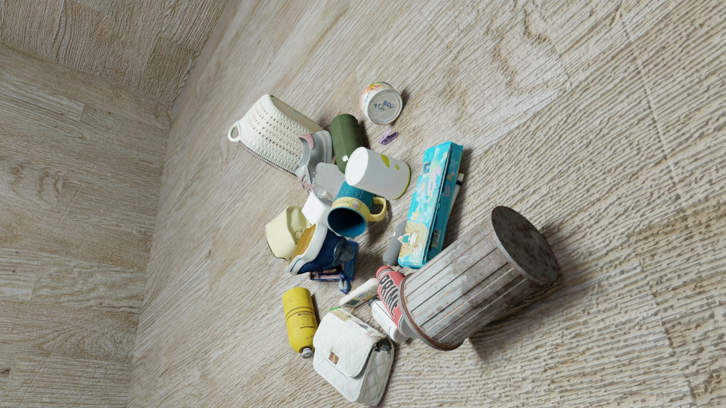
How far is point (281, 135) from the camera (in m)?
1.283
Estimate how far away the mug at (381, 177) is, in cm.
104.9
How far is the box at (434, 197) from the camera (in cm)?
92.2
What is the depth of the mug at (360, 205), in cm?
108.6
